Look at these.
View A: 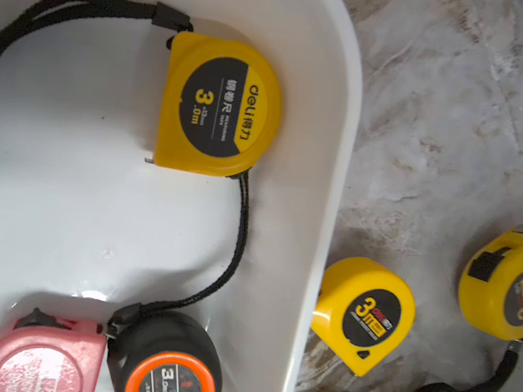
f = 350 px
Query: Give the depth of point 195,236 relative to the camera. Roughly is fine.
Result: About 19 cm.
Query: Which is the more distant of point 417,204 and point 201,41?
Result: Point 417,204.
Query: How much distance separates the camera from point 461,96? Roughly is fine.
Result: About 24 cm.
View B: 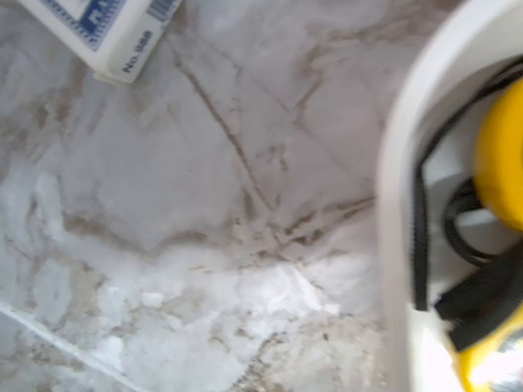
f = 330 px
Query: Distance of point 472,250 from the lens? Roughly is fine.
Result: About 12 cm.
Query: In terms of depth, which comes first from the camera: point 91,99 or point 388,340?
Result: Point 388,340.
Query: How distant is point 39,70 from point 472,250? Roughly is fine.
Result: About 20 cm.
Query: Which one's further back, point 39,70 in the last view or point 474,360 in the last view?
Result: Point 39,70 in the last view.
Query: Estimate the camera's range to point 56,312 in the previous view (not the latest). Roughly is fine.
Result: About 16 cm.
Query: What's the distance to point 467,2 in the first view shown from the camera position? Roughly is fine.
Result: About 23 cm.
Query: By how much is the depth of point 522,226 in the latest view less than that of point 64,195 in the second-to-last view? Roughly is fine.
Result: 6 cm.
